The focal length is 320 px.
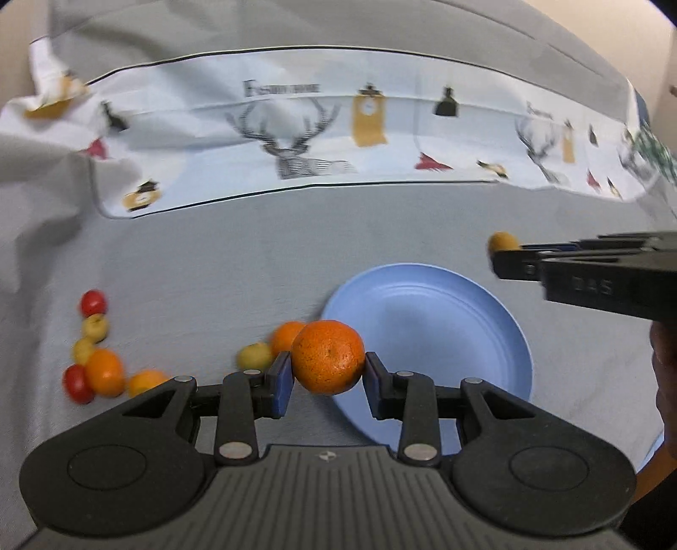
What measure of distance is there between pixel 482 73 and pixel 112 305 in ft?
2.43

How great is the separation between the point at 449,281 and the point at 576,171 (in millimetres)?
745

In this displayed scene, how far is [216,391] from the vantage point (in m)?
0.09

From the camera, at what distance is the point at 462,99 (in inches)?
20.41

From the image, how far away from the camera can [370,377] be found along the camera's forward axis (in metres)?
0.12

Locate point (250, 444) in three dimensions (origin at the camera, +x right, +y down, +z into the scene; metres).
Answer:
(-0.018, 0.036, 0.063)

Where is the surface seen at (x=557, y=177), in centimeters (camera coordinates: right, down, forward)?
(57.7, -27.6, 61.9)

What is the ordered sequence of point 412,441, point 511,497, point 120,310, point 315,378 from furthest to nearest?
point 120,310 > point 315,378 > point 412,441 > point 511,497

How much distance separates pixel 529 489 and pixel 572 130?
98.6 centimetres

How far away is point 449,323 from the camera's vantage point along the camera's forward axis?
298mm

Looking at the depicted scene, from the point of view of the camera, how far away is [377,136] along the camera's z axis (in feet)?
1.75

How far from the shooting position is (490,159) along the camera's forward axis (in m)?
0.58

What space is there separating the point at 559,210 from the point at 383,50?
18.02 inches

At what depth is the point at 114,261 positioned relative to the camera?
306 millimetres

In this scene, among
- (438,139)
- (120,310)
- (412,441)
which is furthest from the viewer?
(438,139)

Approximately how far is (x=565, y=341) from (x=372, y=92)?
496 millimetres

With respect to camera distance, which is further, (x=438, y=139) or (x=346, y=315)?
(x=438, y=139)

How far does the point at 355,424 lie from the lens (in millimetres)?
213

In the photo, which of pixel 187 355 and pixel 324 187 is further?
pixel 324 187

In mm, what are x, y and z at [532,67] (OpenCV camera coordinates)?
(477, -516, 494)

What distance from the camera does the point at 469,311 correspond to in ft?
1.00

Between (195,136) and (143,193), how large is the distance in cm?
12.3

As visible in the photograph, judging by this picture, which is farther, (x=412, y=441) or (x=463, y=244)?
(x=463, y=244)
